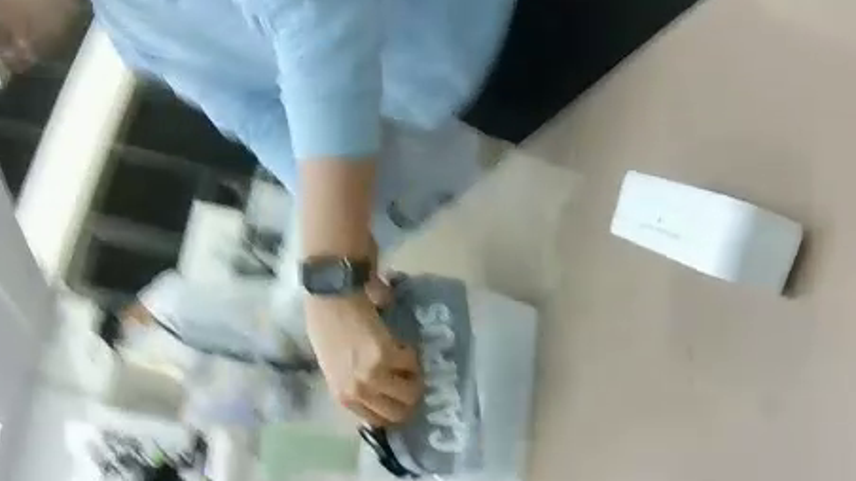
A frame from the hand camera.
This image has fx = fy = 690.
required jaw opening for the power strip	5cm.
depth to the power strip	39cm.
